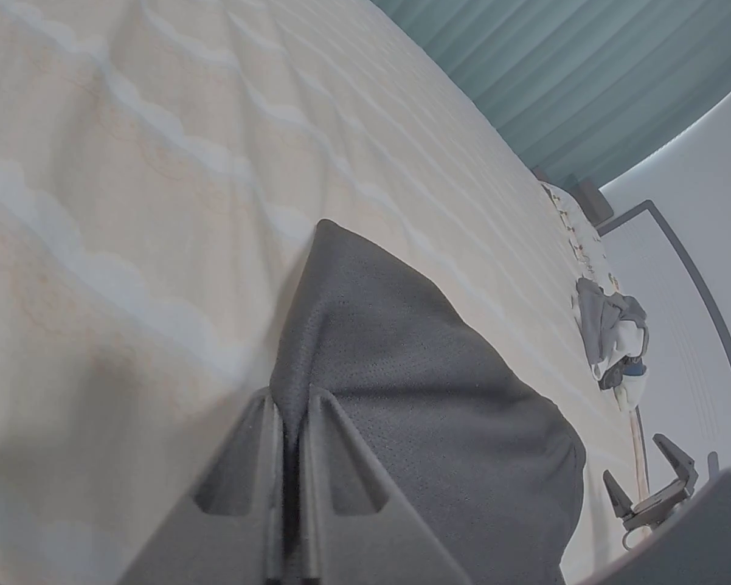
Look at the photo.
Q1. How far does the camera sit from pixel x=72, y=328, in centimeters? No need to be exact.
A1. 6 cm

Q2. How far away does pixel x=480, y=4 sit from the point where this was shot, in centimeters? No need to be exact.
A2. 104 cm

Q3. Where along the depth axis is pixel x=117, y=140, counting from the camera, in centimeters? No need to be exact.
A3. 9 cm

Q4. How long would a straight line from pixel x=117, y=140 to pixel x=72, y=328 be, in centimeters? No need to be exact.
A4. 7 cm

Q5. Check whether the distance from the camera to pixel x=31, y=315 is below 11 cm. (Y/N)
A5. Y

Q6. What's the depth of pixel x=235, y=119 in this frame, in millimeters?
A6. 137 mm

